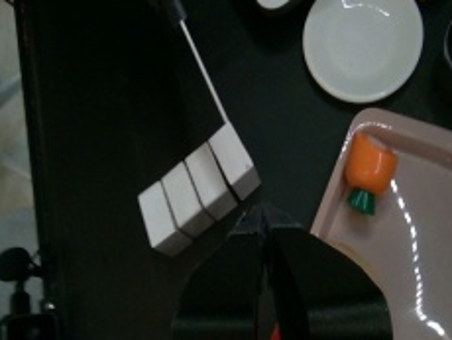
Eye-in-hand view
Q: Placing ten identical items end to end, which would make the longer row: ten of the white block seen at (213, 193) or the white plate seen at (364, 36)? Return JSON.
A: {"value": "the white plate"}
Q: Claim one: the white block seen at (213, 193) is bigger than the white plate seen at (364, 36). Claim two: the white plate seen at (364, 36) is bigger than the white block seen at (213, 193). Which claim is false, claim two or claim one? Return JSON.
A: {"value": "claim one"}
